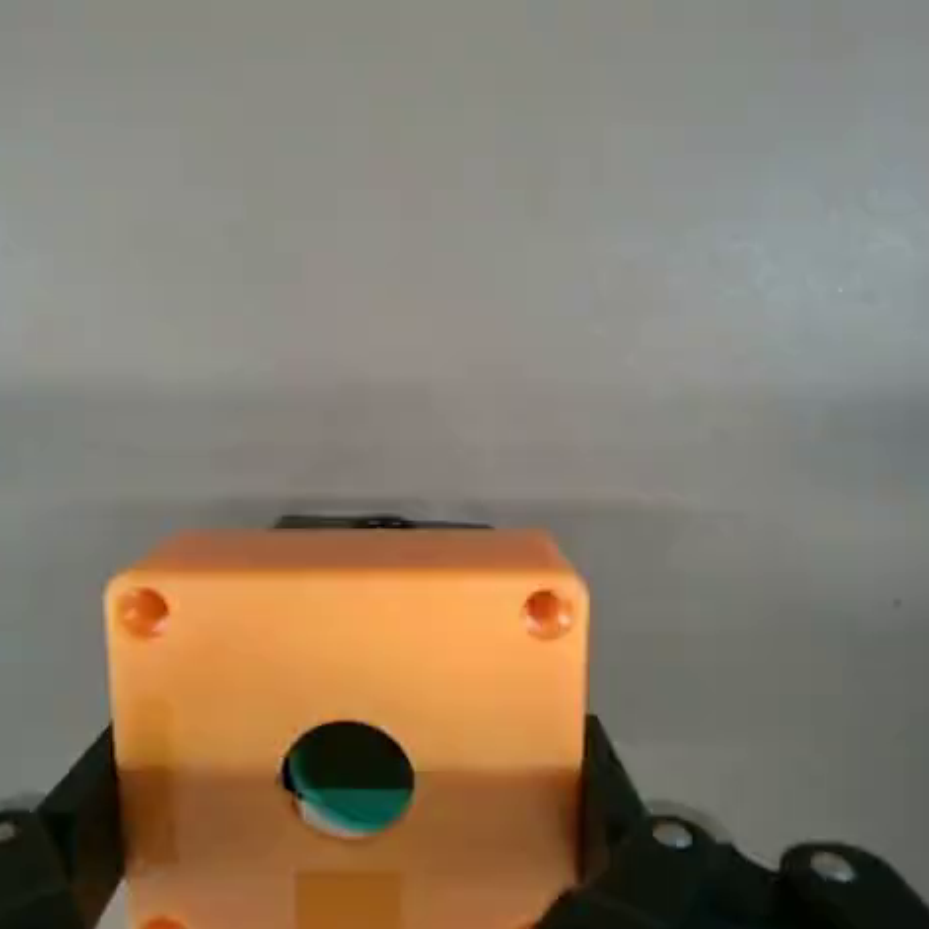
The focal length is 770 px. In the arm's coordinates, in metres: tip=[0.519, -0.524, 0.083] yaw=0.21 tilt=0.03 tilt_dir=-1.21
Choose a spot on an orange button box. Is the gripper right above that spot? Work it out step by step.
Orange button box: at (241, 681)
Spot straight below the gripper: (363, 732)
Gap right in the picture ≈ -0.017 m
Gap up in the picture ≈ 0.024 m
Picture right, in the arm's axes = (cos(yaw), sin(yaw)) = (cos(0.21), sin(0.21)) = (0.978, 0.208)
Picture up, in the arm's axes = (-sin(yaw), cos(yaw)) = (-0.208, 0.978)
Move = gap right × picture right + gap up × picture up = -0.017 × (0.978, 0.208) + 0.024 × (-0.208, 0.978) = (-0.022, 0.020) m
Goal = tip + move = (0.519, -0.524) + (-0.022, 0.020) = (0.497, -0.504) m
Distance to move = √((-0.022)² + 0.020²) = 0.030 m
Lined up (within 0.02 m)? 0.030 ≥ 0.02, so no
